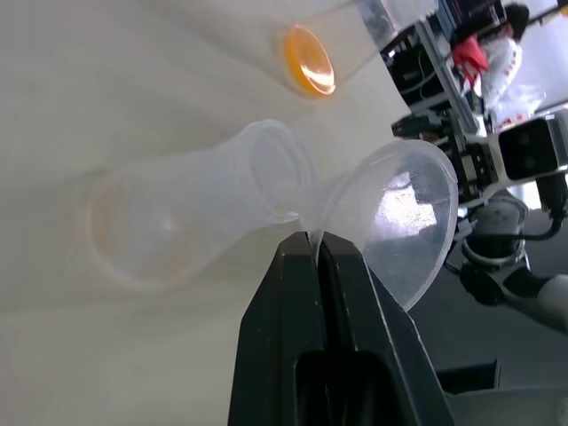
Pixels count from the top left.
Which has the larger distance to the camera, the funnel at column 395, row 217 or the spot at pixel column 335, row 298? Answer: the funnel at column 395, row 217
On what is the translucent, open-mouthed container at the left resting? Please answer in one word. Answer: Table
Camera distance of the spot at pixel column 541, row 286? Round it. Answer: 42 cm
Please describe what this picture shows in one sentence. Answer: A dark gripper is positioned at a clear, round-rimmed plastic object above a pale table, on which stand a translucent container and a clear container with orange contents, with assorted equipment in the background.
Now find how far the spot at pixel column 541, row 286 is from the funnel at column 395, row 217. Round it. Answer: 41 cm
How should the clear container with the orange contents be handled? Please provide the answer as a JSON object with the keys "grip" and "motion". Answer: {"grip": "gentle but secure, without squeezing the sides", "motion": "slow and upright, to avoid spilling the contents"}
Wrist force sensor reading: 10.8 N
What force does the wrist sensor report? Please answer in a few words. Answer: 10.8 N
